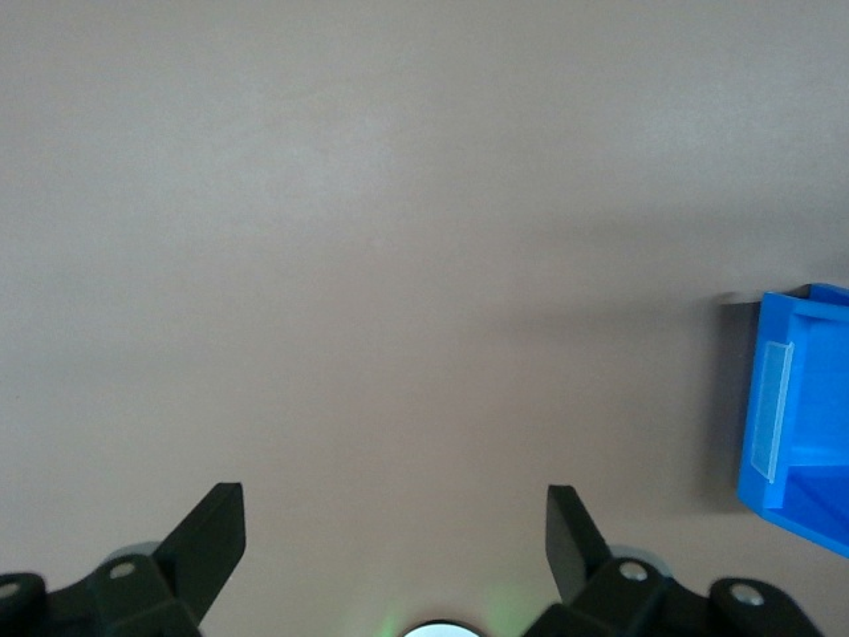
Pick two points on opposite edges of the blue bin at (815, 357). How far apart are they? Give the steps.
Actual size ≈ 24.6 cm
Edges: (793, 297), (793, 531)
Apparent size = 531 - 297 = 234 px
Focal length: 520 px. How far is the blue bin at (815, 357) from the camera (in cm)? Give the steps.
Depth = focal length · actual size / apparent size = 520 · 24.6 / 234 = 54.7 cm
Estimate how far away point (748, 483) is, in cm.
57.9
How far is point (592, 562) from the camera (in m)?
0.113
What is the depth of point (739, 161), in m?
0.529
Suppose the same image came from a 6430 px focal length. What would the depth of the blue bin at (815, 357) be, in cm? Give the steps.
Depth = focal length · actual size / apparent size = 6430 · 24.6 / 234 = 676.0 cm
